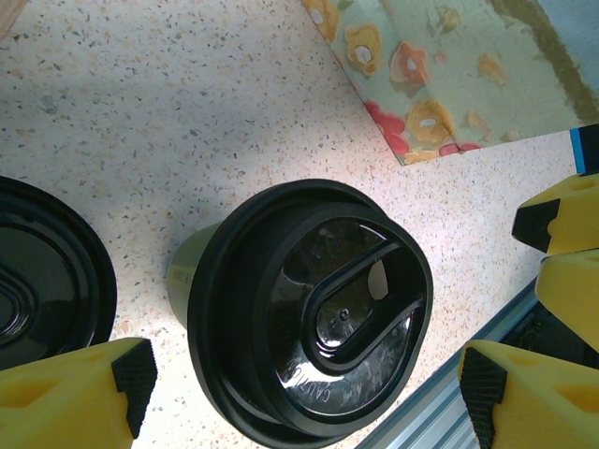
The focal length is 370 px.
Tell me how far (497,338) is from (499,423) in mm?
385

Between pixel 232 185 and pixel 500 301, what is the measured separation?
345mm

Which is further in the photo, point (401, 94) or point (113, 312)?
point (401, 94)

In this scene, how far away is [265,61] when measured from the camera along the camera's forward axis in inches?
9.84

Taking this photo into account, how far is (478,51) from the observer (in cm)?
21.3

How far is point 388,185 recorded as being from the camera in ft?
1.03

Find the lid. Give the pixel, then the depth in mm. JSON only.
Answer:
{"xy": [309, 313], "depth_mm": 110}

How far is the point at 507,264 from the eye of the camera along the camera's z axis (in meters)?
0.43

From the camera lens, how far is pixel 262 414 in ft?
0.36

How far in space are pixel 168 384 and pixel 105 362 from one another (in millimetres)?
147

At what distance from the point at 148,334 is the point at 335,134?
7.51 inches

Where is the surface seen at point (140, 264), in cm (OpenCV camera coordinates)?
(-8.7, 2.2, 19.9)

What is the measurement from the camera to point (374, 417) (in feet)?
0.39

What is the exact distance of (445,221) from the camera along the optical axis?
35.9cm

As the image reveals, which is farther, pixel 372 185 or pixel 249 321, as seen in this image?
pixel 372 185

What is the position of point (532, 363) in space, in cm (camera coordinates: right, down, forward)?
(4.8, 2.9, 7.5)

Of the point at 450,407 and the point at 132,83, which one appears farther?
the point at 450,407

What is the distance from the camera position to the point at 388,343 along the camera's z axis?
0.417ft

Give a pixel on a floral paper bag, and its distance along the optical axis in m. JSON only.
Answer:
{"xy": [449, 76], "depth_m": 0.237}
